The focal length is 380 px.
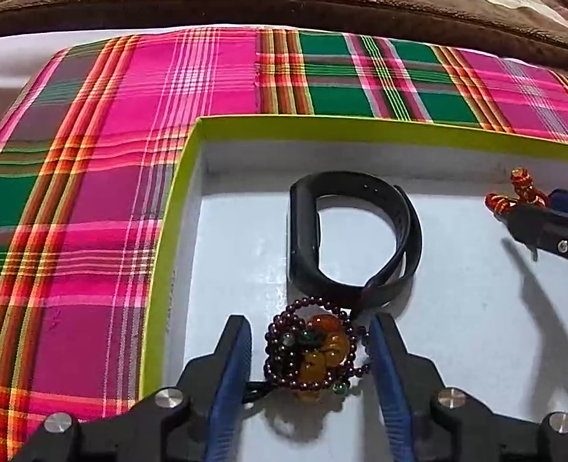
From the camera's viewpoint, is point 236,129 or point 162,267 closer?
point 162,267

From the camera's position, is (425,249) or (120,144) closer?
(425,249)

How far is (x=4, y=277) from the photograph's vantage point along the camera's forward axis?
139 mm

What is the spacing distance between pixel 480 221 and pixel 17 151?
26.2cm

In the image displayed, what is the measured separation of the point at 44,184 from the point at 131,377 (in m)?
0.12

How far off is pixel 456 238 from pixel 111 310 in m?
0.15

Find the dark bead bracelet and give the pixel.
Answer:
(314, 349)

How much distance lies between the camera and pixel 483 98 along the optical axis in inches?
9.62

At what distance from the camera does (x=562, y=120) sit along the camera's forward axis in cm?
24.4

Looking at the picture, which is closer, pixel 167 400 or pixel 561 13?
pixel 167 400

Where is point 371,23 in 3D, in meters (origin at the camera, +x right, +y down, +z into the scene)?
(0.097, -0.235, 0.379)

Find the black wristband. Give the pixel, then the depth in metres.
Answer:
(351, 234), 0.163 metres

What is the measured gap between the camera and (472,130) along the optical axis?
0.547 ft

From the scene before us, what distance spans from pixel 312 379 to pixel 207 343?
1.76 inches

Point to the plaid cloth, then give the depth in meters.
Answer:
(66,234), 0.156 meters

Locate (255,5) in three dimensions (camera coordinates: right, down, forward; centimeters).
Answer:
(-3.5, -24.9, 37.0)

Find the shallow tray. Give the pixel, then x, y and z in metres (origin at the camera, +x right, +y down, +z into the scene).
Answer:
(184, 197), at (-0.038, -0.013, 0.143)

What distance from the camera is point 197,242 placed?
0.16 m

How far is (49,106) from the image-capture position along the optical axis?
0.21 meters

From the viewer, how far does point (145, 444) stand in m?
0.06

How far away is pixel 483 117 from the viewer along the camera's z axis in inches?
9.04
